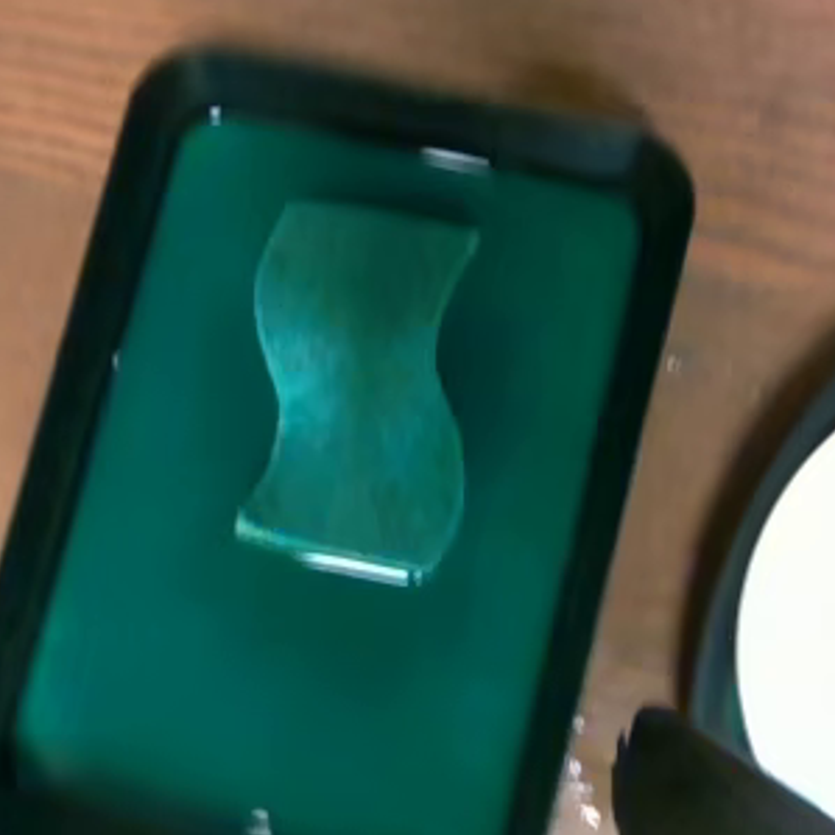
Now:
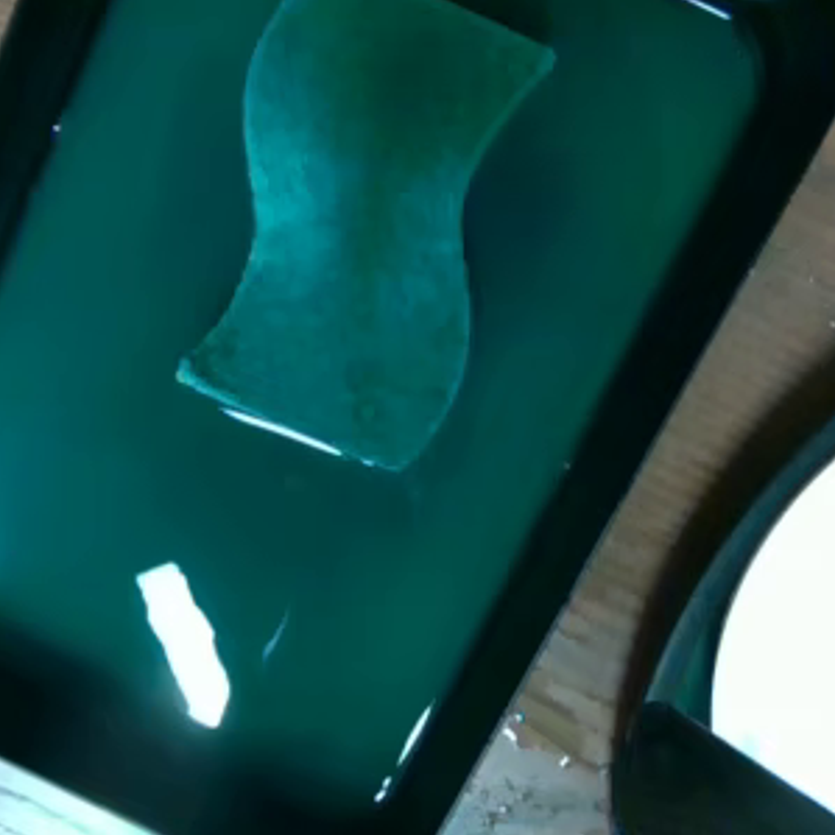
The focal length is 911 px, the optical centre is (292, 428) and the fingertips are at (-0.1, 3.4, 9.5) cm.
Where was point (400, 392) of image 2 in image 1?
[417, 506]
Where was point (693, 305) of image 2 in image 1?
[633, 397]
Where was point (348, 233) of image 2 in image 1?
[350, 391]
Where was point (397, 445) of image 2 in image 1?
[424, 548]
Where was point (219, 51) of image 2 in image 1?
[227, 287]
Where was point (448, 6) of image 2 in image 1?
[392, 218]
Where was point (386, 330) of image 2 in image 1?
[395, 460]
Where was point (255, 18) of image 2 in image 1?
[250, 259]
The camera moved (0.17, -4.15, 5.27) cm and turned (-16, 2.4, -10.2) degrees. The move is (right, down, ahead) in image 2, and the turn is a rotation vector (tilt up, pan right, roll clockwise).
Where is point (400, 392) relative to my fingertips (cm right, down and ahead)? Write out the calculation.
Match in image 1: (417, 506)
Lens distortion: small
Corrected for the turn = (417, 506) rotated by (16, -2.4, 10.2) degrees = (387, 269)
Parallax in y = 269 - 392 = -123 px
Pixels from centre = 269 - 428 = -159 px
Depth = (focal length * move down - pixels from centre * move ahead) / parallax = (911 * (-4.15) - (-159) * 5.27) / (-123) = (-3780.65 - (-837.93)) / (-123) = -2942.72 / (-123) = 23.9 cm
Right of the camera = (x - centre x) * depth / focal length = (400 - 292) * 23.9 / 911 = 2.8 cm
Down from the camera = (y - centre y) * depth / focal length = (392 - 428) * 23.9 / 911 = -0.9 cm
From the fingertips = (right, down, depth) - fingertips = (2.8, -0.9, 23.9) - (-0.1, 3.4, 9.5) = (2.9, -4.3, 14.4) cm
Between the fingers? no
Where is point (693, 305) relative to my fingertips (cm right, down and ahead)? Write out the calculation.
Match in image 1: (633, 397)
Lens distortion: small
Corrected for the turn = (633, 397) rotated by (16, -2.4, 10.2) degrees = (626, 198)
Parallax in y = 198 - 305 = -107 px
Pixels from centre = 198 - 428 = -230 px
Depth = (focal length * move down - pixels from centre * move ahead) / parallax = (911 * (-4.15) - (-230) * 5.27) / (-107) = (-3780.65 - (-1212.1)) / (-107) = -2568.55 / (-107) = 24.0 cm
Right of the camera = (x - centre x) * depth / focal length = (693 - 292) * 24.0 / 911 = 10.6 cm
Down from the camera = (y - centre y) * depth / focal length = (305 - 428) * 24.0 / 911 = -3.2 cm
From the fingertips = (right, down, depth) - fingertips = (10.6, -3.2, 24.0) - (-0.1, 3.4, 9.5) = (10.7, -6.6, 14.5) cm
Between the fingers? no
